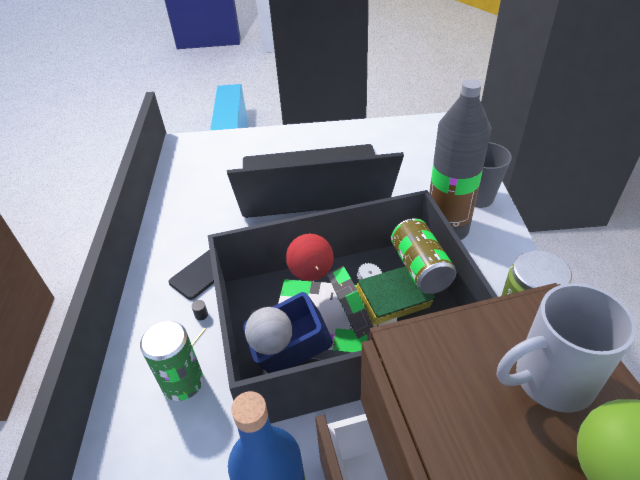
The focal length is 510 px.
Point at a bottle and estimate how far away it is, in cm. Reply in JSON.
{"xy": [460, 157], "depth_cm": 86.0}
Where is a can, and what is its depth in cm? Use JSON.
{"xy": [423, 256], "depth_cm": 79.6}
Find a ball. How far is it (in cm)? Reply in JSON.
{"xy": [268, 330], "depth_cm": 69.4}
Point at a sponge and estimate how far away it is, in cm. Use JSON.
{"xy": [392, 295], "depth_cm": 82.7}
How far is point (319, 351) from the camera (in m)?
0.767
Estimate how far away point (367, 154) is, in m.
1.200
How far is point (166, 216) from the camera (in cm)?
109.4
